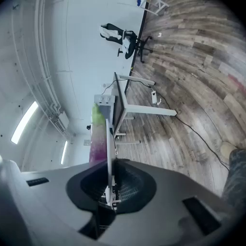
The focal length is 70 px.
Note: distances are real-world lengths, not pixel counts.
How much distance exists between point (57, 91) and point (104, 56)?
227.2 cm

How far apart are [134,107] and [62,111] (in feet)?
11.795

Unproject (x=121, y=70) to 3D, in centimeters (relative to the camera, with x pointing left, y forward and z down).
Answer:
(-0.2, 209.5, -171.5)

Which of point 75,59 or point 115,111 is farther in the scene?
point 75,59

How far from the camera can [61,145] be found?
3090 mm

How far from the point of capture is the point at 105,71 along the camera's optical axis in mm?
2034

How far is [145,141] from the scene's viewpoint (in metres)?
1.526

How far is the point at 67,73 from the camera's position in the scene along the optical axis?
5.662 ft

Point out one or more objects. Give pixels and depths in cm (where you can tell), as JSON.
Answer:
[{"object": "plate", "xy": [108, 143]}, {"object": "eggplant", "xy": [97, 140], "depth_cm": 11.8}]

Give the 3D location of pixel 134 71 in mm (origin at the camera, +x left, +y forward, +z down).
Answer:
(-383, 1966, -1559)

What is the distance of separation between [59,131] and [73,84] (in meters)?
2.357

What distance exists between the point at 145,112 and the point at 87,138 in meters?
5.085

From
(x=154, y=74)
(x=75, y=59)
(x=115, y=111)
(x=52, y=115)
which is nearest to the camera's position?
(x=115, y=111)

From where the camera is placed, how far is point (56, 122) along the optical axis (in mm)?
2392

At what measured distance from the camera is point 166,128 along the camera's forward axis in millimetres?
1009

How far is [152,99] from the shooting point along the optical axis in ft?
4.342

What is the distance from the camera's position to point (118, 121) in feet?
2.400

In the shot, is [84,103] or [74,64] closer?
[74,64]
